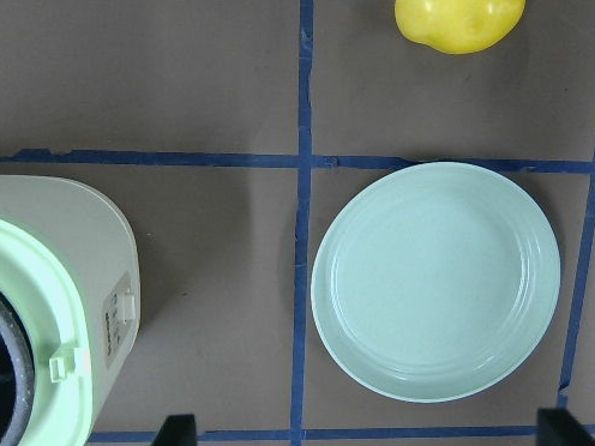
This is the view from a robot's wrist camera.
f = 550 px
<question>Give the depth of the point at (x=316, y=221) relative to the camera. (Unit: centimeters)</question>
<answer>44.1 cm, roughly.</answer>
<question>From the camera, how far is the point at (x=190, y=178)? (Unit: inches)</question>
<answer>I'd say 16.9 in.</answer>
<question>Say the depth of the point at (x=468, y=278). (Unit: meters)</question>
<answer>It's 0.449 m away.</answer>
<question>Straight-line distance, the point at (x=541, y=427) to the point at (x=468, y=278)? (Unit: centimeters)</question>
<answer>Just about 31.8 cm.</answer>
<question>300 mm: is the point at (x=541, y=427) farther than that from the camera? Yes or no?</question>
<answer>no</answer>
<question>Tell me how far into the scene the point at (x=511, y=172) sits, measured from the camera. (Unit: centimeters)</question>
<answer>Close to 43.6 cm.</answer>
